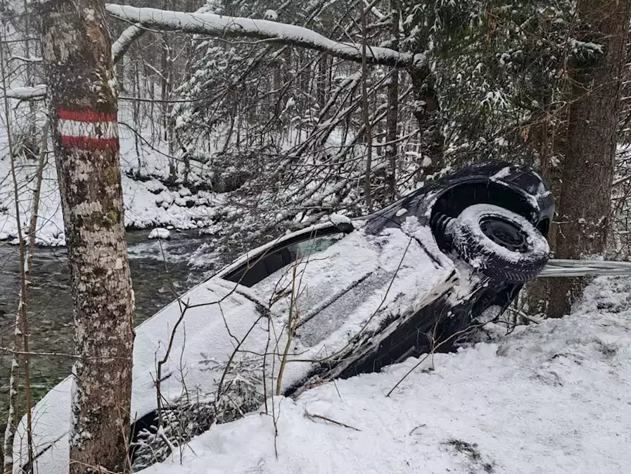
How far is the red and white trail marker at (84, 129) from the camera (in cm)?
215.8
